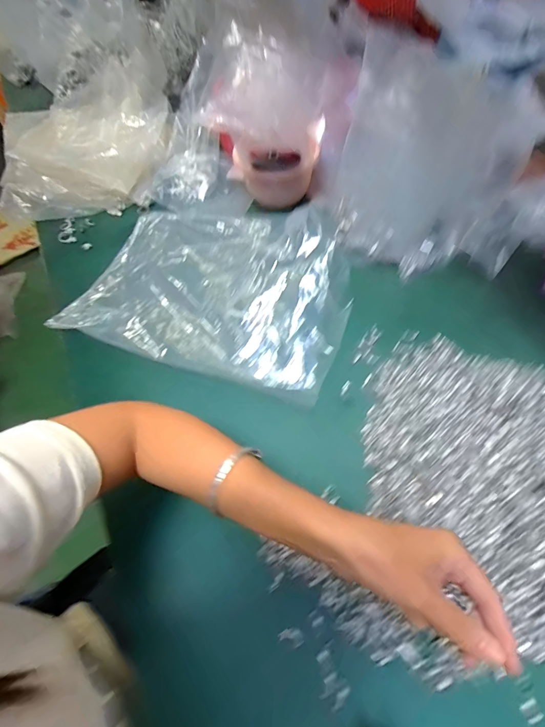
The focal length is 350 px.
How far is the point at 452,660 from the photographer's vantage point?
1.008ft

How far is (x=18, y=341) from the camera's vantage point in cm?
129.9

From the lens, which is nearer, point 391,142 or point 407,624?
point 407,624

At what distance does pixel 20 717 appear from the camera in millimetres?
173

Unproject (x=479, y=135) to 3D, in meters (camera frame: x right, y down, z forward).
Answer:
(0.336, -0.370, 0.571)

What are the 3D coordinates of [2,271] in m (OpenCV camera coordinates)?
(-1.205, -0.408, 1.571)

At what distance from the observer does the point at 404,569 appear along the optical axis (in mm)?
222

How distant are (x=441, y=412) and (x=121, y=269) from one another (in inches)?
20.24

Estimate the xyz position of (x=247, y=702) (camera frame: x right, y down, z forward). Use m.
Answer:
(-0.023, 0.302, 0.313)

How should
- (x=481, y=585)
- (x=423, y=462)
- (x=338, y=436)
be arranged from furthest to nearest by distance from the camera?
(x=338, y=436)
(x=423, y=462)
(x=481, y=585)

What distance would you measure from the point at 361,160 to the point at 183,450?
52.2cm

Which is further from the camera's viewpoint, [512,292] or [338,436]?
[512,292]

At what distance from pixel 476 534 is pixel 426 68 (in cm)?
71.4

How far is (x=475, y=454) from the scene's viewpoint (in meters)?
0.362

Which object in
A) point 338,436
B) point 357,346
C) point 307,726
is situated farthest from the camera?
point 357,346

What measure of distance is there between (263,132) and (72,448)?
556 mm

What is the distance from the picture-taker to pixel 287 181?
588mm

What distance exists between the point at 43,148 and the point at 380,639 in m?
0.961

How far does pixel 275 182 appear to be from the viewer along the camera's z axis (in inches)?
23.27

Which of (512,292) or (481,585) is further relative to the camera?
(512,292)

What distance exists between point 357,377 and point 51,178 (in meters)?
0.640

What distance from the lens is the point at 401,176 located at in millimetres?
562

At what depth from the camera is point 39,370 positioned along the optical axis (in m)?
1.362
